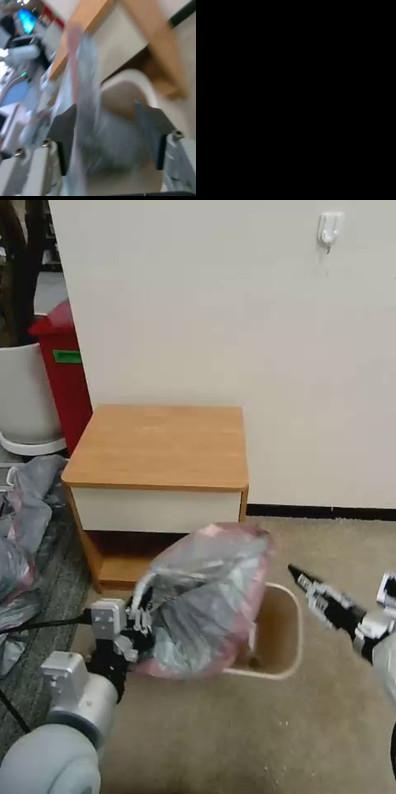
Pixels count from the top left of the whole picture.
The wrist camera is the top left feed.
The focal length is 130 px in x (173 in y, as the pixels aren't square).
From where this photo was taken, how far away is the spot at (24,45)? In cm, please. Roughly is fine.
I'd say 180 cm.

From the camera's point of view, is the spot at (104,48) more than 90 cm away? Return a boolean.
false

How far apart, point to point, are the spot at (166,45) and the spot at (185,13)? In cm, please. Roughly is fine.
Close to 33 cm.

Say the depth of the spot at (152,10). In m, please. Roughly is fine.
I'd estimate 0.51 m.

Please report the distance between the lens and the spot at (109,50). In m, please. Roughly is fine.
Estimated at 0.45 m.

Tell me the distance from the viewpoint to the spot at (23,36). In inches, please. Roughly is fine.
Maybe 72 in.

